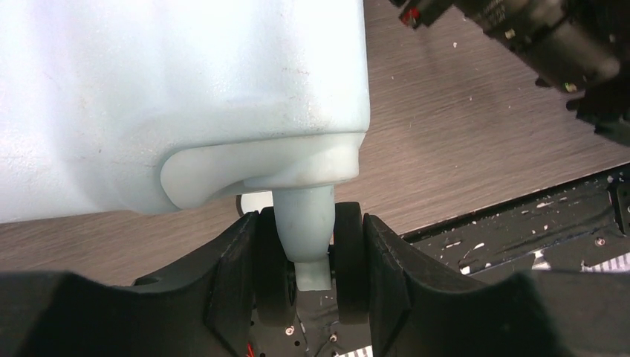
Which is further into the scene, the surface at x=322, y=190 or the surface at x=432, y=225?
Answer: The surface at x=432, y=225 sits farther back.
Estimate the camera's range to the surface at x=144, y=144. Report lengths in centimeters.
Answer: About 10.7 cm.
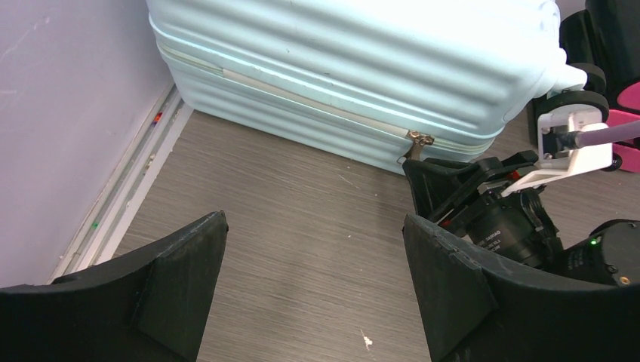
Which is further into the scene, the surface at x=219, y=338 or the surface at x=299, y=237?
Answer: The surface at x=299, y=237 sits farther back.
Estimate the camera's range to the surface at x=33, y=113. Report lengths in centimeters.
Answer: About 32.2 cm.
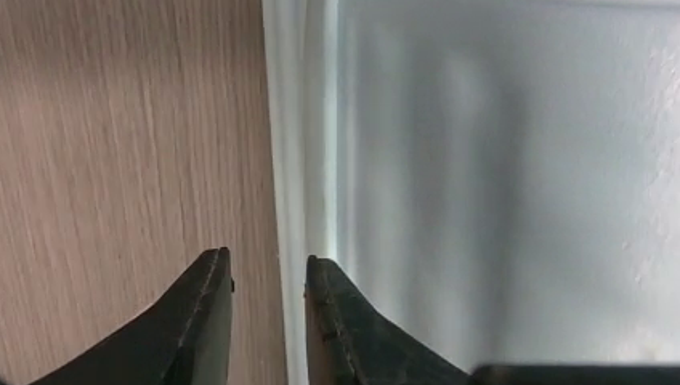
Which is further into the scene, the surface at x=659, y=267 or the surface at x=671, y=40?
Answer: The surface at x=659, y=267 sits farther back.
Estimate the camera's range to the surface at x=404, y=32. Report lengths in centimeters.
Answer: About 16.3 cm.
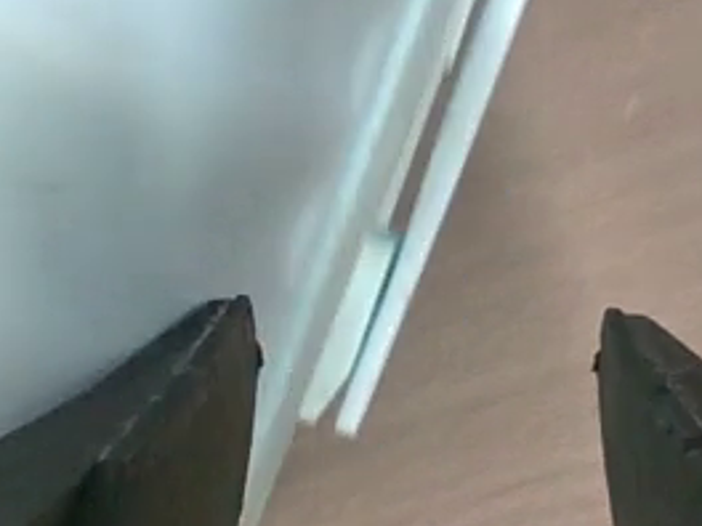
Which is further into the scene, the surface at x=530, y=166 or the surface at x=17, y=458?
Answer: The surface at x=530, y=166 sits farther back.
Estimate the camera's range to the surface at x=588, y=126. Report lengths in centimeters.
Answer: About 34.0 cm.
